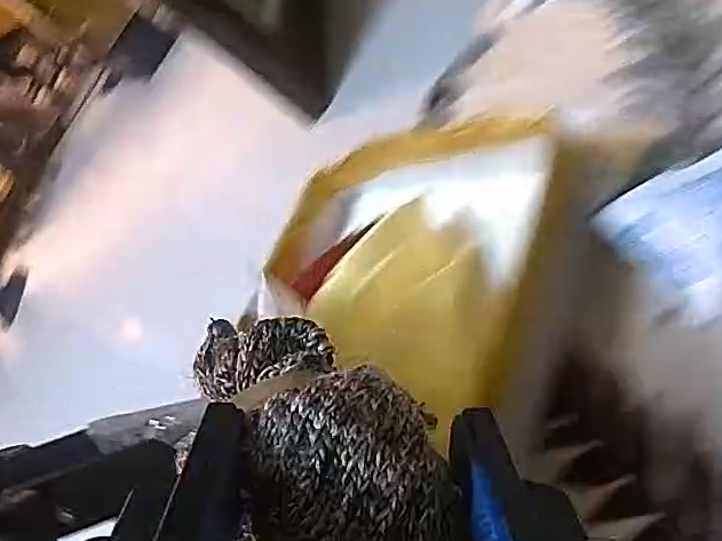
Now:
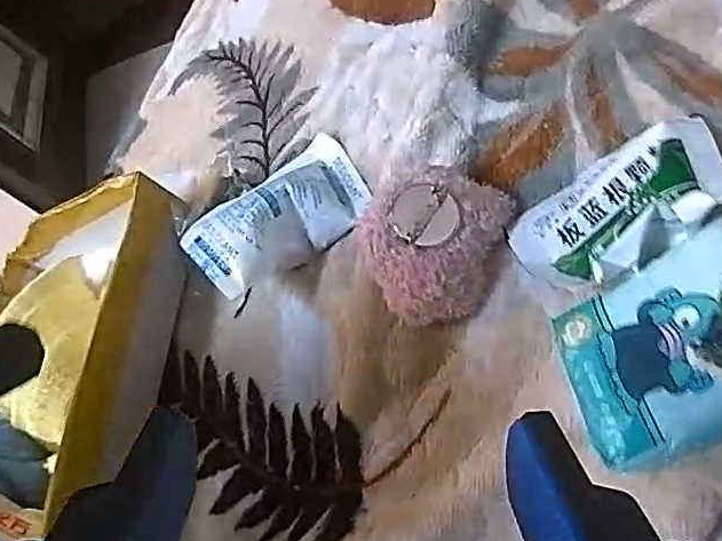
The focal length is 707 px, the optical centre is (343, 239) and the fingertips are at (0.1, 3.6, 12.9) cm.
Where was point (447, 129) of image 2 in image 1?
out of view
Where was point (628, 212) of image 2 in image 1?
out of view
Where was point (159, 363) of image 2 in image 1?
[553, 360]
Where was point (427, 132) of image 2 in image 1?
out of view
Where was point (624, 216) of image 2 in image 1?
out of view
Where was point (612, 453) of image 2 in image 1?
out of view
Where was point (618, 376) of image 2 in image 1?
out of view
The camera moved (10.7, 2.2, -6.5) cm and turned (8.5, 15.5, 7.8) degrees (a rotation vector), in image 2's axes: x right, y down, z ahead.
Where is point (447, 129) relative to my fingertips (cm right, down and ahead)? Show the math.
In image 1: out of view, so can't triangulate
Estimated depth ≈ 28.9 cm
Right of the camera = (x − centre x) × depth ÷ focal length = (447 − 343) × 28.9 ÷ 707 = 4.3 cm
Down from the camera = (y − centre y) × depth ÷ focal length = (129 − 239) × 28.9 ÷ 707 = -4.5 cm
Offset = (right, down, depth) − fingertips = (4.3, -4.5, 28.9) − (0.1, 3.6, 12.9) = (4.2, -8.1, 16.0) cm
Between the fingers? no
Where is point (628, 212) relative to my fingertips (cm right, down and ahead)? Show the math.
In image 1: out of view, so can't triangulate
Estimated depth ≈ 21.3 cm
Right of the camera ≈ 9.1 cm
Down from the camera ≈ -0.9 cm
Offset = (right, down, depth) − fingertips = (9.1, -0.9, 21.3) − (0.1, 3.6, 12.9) = (9.0, -4.5, 8.4) cm
Between the fingers? no
